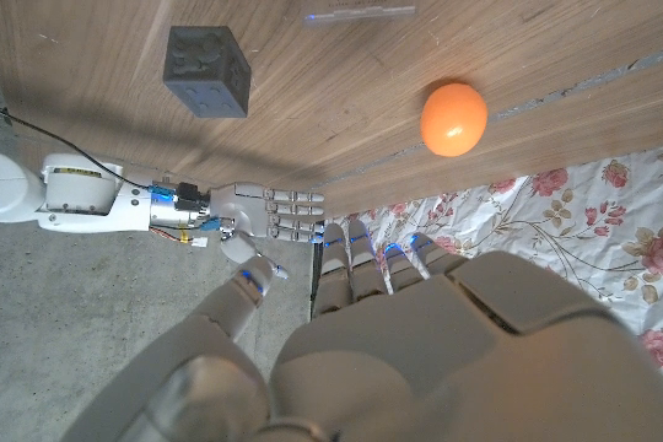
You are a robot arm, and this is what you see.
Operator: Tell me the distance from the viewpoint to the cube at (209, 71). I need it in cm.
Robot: 24.7cm.
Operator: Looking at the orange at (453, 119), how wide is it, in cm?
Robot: 7.2cm.
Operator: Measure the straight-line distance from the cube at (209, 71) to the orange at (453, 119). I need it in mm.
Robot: 243mm.
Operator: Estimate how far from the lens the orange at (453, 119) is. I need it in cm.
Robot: 29.8cm.
